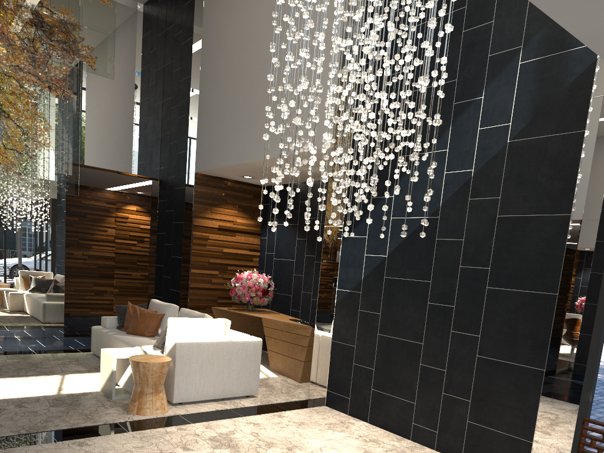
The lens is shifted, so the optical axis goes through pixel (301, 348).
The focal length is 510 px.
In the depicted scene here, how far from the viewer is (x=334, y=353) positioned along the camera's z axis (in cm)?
552

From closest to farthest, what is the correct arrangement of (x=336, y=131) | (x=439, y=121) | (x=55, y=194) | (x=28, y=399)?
1. (x=439, y=121)
2. (x=28, y=399)
3. (x=336, y=131)
4. (x=55, y=194)

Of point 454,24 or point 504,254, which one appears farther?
point 454,24

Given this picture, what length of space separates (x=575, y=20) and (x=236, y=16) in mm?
5668

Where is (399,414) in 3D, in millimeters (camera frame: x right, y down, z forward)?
(922, 630, 4834)

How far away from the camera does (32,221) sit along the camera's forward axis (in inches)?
309

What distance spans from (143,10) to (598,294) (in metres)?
8.42

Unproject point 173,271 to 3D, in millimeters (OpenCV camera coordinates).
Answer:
(-2185, -1317, 8623)

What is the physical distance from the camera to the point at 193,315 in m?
6.17

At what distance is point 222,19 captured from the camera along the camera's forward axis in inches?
280

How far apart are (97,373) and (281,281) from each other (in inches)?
134

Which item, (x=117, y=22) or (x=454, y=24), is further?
(x=117, y=22)

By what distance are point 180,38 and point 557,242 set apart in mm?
7237

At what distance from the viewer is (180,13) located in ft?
26.6

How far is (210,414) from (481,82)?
3.74m

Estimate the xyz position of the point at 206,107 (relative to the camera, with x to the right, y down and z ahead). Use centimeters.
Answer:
(-142, -358, 756)

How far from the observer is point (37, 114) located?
22.5 feet

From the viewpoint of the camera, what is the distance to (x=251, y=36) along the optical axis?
657 centimetres

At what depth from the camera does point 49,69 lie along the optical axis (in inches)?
269

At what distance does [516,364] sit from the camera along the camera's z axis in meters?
3.90

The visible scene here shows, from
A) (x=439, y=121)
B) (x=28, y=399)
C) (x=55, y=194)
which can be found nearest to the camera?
(x=439, y=121)

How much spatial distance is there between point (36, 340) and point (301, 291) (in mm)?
4242
